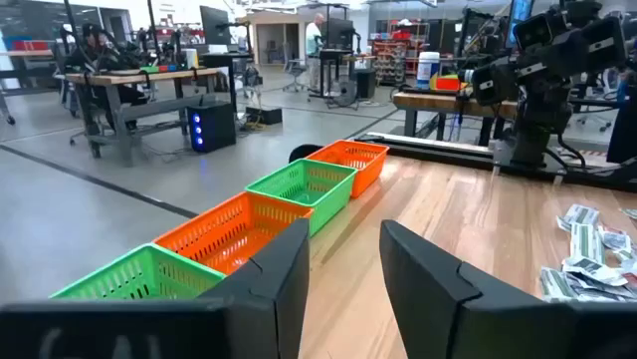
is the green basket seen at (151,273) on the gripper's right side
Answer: nope
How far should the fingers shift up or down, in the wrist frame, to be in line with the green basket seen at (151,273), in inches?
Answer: down 6
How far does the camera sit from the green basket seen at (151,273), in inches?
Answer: 13
